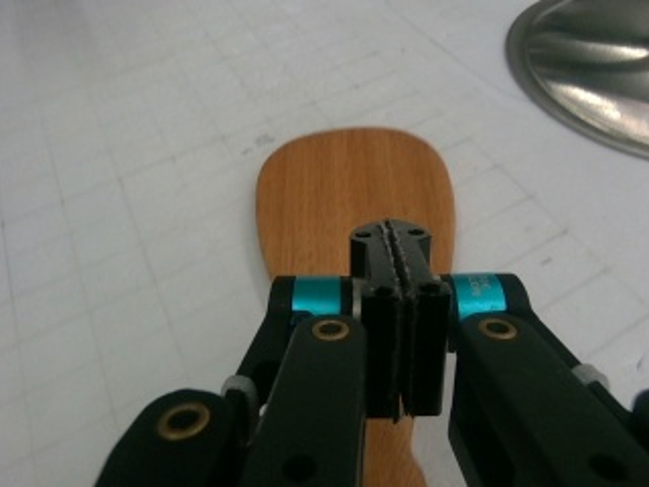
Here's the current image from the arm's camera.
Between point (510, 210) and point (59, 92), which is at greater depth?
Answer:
point (59, 92)
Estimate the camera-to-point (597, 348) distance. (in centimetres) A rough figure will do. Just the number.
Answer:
14
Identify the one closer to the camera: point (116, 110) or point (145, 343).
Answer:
point (145, 343)
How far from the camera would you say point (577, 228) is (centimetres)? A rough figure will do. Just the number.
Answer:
16
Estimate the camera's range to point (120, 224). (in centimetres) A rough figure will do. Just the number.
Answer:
18
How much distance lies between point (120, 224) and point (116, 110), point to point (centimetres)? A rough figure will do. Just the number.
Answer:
7
